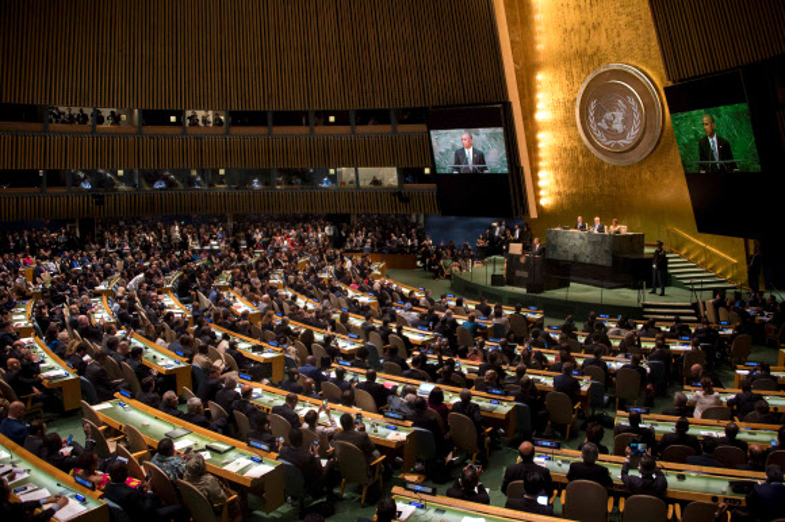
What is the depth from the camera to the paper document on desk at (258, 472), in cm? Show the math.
Edges: (244, 472), (273, 469)
True span across the line of sight ≈ 28.6 cm
Apparent span = √((273 − 244)² + (472 − 469)²) = 29 px
Focal length ≈ 630 px
Depth = focal length × true span ÷ apparent span = 630 × 28.6 ÷ 29 = 621.3 cm
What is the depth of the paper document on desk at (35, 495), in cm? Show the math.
Edges: (19, 499), (49, 491)
True span across the line of sight ≈ 27.4 cm
Apparent span = √((49 − 19)² + (499 − 491)²) = 31 px
Depth = focal length × true span ÷ apparent span = 630 × 27.4 ÷ 31 = 556.8 cm
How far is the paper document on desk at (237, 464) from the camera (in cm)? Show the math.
Edges: (222, 467), (252, 461)
True span across the line of sight ≈ 31.4 cm
Apparent span = √((252 − 222)² + (467 − 461)²) = 31 px
Depth = focal length × true span ÷ apparent span = 630 × 31.4 ÷ 31 = 638.1 cm
